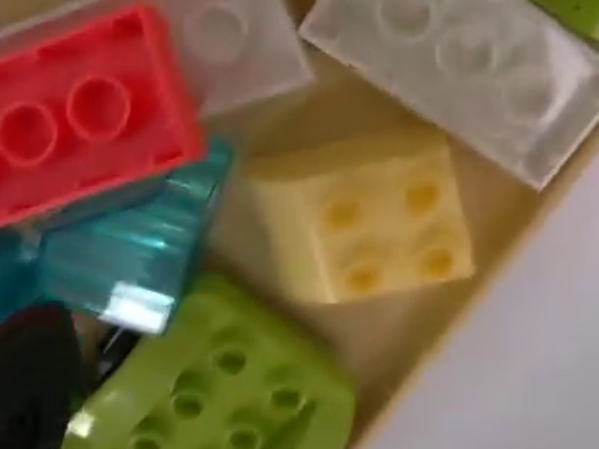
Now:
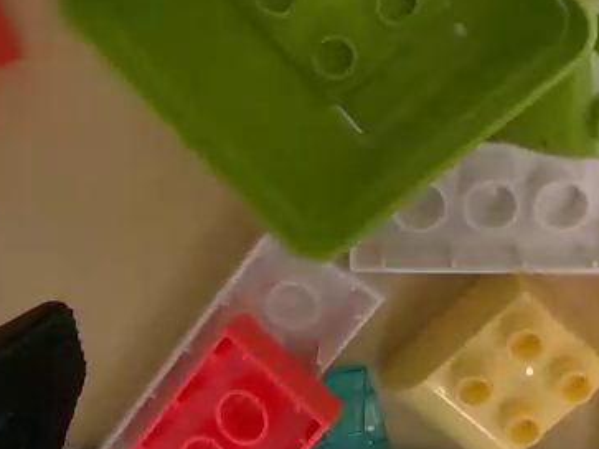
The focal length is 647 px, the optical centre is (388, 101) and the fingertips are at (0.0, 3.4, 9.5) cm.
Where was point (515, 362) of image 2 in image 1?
[399, 208]
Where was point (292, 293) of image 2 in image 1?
[224, 18]
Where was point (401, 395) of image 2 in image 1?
[260, 188]
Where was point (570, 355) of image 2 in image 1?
[451, 230]
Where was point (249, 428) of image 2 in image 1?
[100, 122]
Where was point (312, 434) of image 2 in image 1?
[166, 161]
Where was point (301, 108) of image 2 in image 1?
out of view
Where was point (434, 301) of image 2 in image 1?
[346, 124]
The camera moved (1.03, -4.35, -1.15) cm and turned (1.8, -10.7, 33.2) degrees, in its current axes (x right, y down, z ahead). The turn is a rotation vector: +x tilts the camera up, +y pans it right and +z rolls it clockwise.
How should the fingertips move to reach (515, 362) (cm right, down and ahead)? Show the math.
In image 1: (399, 208)
Lens distortion: small
Without the rotation = (399, 208) rotated by (-1.8, 10.7, -33.2) degrees = (581, 172)
Parallax in y = 172 - 362 = -190 px
Pixels from centre = 172 - 101 = 71 px
Depth = (focal length * move down - pixels from centre * move ahead) / parallax = (647 * (-4.35) - 71 * (-1.15)) / (-190) = (-2814.45 - (-81.65)) / (-190) = -2732.8 / (-190) = 14.4 cm
Right of the camera = (x - centre x) * depth / focal length = (515 - 388) * 14.4 / 647 = 2.8 cm
Down from the camera = (y - centre y) * depth / focal length = (362 - 101) * 14.4 / 647 = 5.8 cm
From the fingertips = (right, down, depth) - fingertips = (2.8, 5.8, 14.4) - (0.0, 3.4, 9.5) = (2.8, 2.4, 4.9) cm
Between the fingers? no
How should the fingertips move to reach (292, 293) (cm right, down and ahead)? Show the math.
In image 1: (224, 18)
Lens distortion: small
Without the rotation = (224, 18) rotated by (-1.8, 10.7, -33.2) degrees = (330, 106)
Parallax in y = 106 - 293 = -187 px
Pixels from centre = 106 - 101 = 5 px
Depth = (focal length * move down - pixels from centre * move ahead) / parallax = (647 * (-4.35) - 5 * (-1.15)) / (-187) = (-2814.45 - (-5.75)) / (-187) = -2808.7 / (-187) = 15.0 cm
Right of the camera = (x - centre x) * depth / focal length = (292 - 388) * 15.0 / 647 = -2.2 cm
Down from the camera = (y - centre y) * depth / focal length = (293 - 101) * 15.0 / 647 = 4.5 cm
From the fingertips = (right, down, depth) - fingertips = (-2.2, 4.5, 15.0) - (0.0, 3.4, 9.5) = (-2.2, 1.1, 5.5) cm
Between the fingers? no
